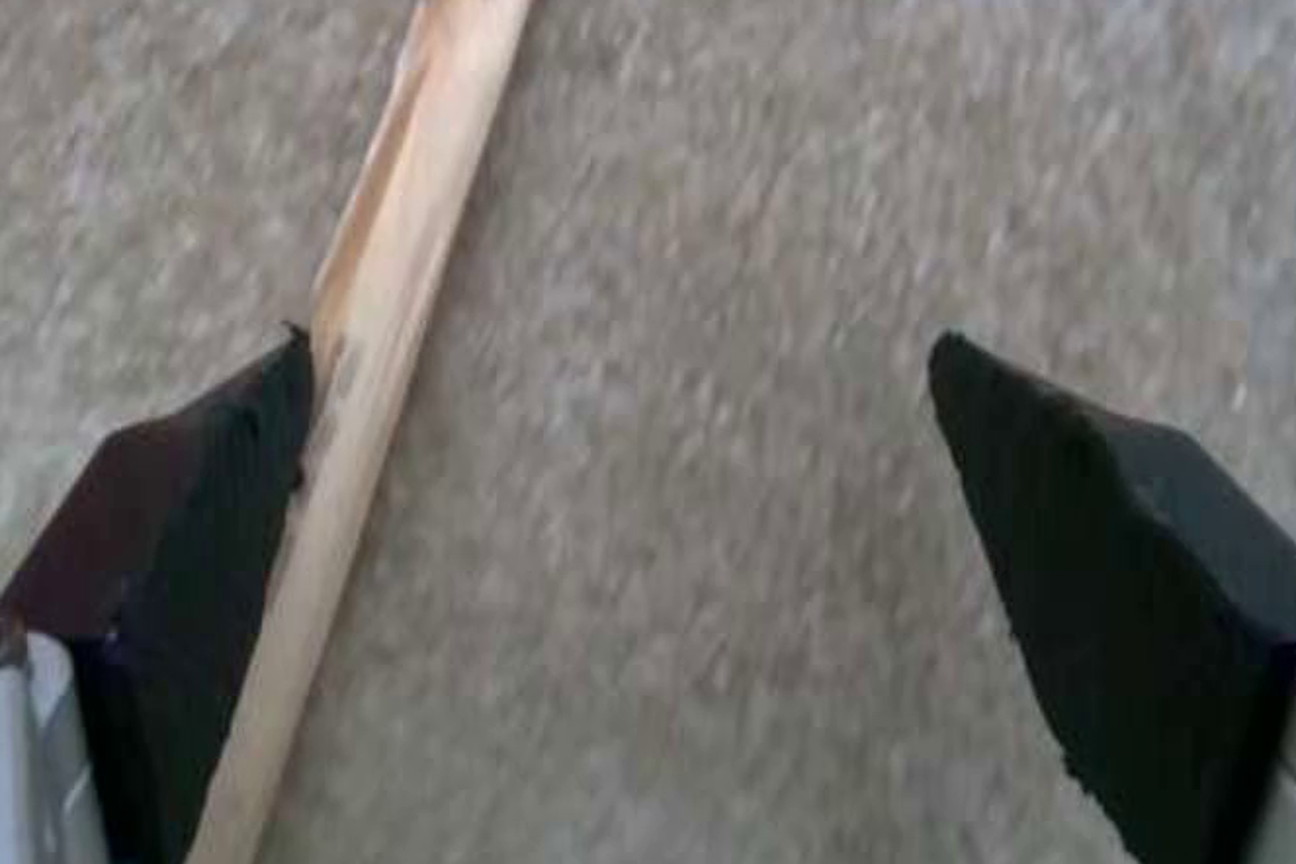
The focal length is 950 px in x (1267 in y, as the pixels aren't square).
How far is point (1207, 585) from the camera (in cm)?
8.4
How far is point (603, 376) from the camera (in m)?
0.135
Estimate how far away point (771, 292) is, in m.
0.137
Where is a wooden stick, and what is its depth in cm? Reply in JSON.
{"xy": [378, 284], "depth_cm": 13.1}
